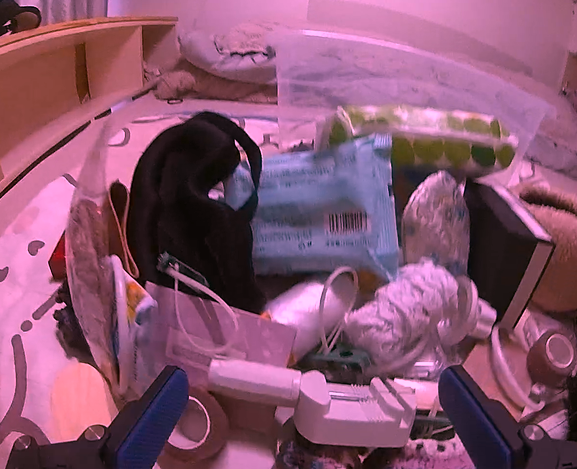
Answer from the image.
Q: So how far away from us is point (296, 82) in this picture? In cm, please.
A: 29.3 cm
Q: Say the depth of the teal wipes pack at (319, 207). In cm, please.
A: 19.6 cm
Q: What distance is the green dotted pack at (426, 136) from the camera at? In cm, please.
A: 21.0 cm
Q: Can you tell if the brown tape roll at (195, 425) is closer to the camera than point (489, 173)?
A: yes
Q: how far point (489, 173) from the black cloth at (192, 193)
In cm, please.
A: 24.3 cm
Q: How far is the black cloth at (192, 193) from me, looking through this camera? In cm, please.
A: 20.5 cm
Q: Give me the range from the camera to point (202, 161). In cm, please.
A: 22.6 cm
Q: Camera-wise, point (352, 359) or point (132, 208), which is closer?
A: point (352, 359)
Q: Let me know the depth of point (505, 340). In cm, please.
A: 18.4 cm
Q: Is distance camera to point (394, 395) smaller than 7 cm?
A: no
